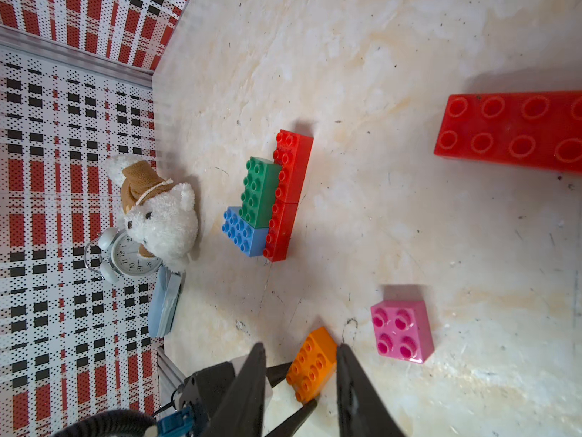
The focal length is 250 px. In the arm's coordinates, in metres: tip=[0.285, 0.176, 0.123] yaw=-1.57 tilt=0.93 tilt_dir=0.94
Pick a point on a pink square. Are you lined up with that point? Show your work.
Pink square: at (400, 330)
Spot straight below the gripper: (409, 306)
Error right in the image ≈ -0.003 m
Error up in the image ≈ -0.015 m
Image right, in the arm's axes = (cos(yaw), sin(yaw)) = (cos(-1.57), sin(-1.57)) = (0.001, -1.000)
Image up, in the arm's axes = (-sin(yaw), cos(yaw)) = (1.000, 0.001)
Move = error right × image right + error up × image up = -0.003 × (0.001, -1.000) + (-0.015) × (1.000, 0.001) = (-0.015, 0.003) m
Target = tip + move = (0.285, 0.176) + (-0.015, 0.003) = (0.270, 0.179) m
Length of the move = √((-0.015)² + 0.003²) = 0.015 m
Lined up (within 0.02 m)? 0.015 < 0.02, so yes
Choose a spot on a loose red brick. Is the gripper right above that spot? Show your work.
Loose red brick: at (524, 130)
Spot straight below the gripper: (409, 306)
Error right in the image ≈ 0.059 m
Error up in the image ≈ 0.092 m
Image right, in the arm's axes = (cos(yaw), sin(yaw)) = (cos(-1.57), sin(-1.57)) = (0.001, -1.000)
Image up, in the arm's axes = (-sin(yaw), cos(yaw)) = (1.000, 0.001)
Move = error right × image right + error up × image up = 0.059 × (0.001, -1.000) + 0.092 × (1.000, 0.001) = (0.092, -0.059) m
Target = tip + move = (0.285, 0.176) + (0.092, -0.059) = (0.377, 0.117) m
Length of the move = √(0.092² + (-0.059)²) = 0.109 m
Lined up (within 0.02 m)? 0.109 ≥ 0.02, so no
